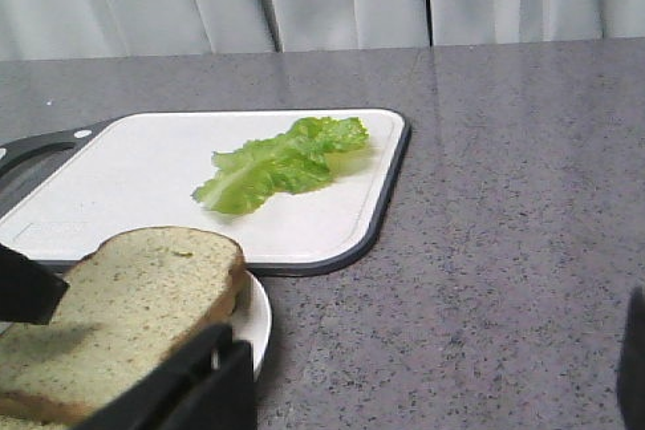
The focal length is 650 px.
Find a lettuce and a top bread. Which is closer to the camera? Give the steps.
Lettuce: at (286, 162), depth ≈ 53.1 cm
Top bread: at (159, 282), depth ≈ 38.3 cm
Depths: 38.3 < 53.1
Closer to the camera: top bread
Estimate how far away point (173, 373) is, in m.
0.093
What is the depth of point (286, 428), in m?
0.335
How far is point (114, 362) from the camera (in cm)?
33.3
